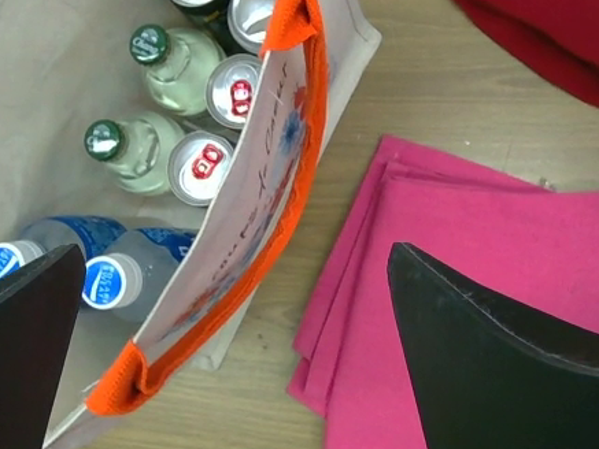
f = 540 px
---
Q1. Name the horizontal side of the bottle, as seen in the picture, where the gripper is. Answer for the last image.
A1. right

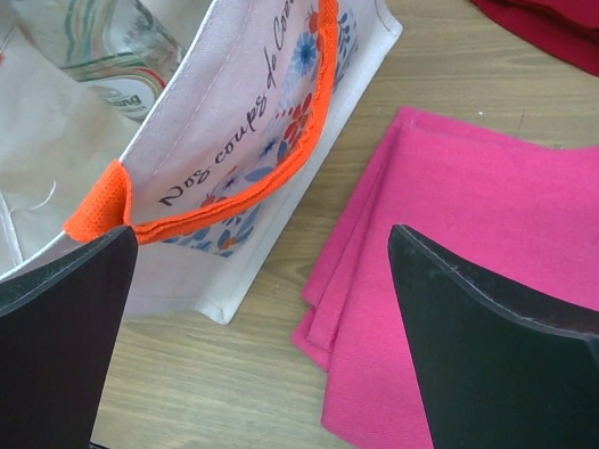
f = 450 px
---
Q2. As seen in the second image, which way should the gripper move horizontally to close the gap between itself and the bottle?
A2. left

